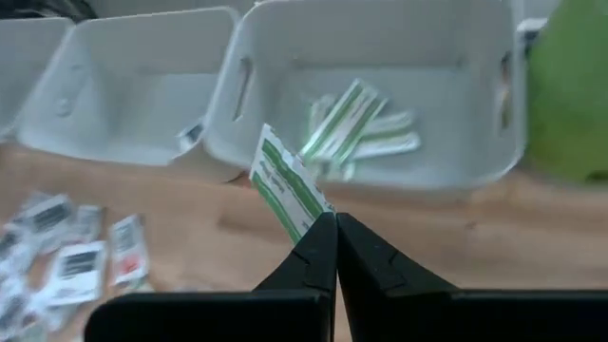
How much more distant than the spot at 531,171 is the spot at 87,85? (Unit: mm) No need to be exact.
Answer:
around 94 mm
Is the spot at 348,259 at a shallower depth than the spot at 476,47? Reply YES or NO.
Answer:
YES
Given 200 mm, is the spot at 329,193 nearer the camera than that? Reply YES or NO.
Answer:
NO
